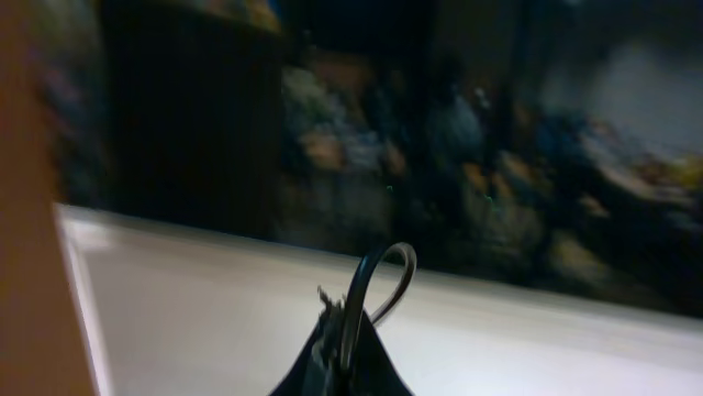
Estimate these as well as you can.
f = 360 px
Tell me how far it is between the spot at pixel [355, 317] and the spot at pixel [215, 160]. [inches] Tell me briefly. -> ~20.6 inches
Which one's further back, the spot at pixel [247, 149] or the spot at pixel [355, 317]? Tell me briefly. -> The spot at pixel [247, 149] is the farther one.
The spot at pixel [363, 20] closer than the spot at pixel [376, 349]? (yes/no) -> No
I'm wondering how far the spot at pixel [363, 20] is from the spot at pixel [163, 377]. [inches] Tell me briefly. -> The distance is about 27.1 inches.
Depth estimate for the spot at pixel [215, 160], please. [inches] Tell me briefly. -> Looks like 21.7 inches.
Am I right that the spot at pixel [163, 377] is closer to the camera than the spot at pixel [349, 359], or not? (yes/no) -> No
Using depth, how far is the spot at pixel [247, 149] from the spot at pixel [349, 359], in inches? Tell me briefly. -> 20.0 inches or so.
